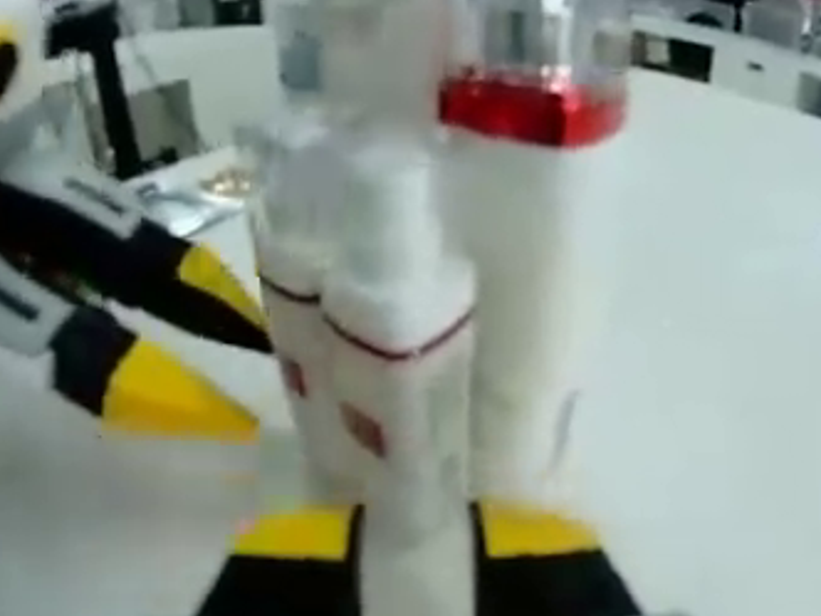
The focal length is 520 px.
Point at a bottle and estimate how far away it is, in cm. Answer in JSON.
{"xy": [399, 290], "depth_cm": 9.9}
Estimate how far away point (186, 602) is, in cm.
12.6
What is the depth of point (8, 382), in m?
0.20
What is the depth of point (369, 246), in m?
0.10
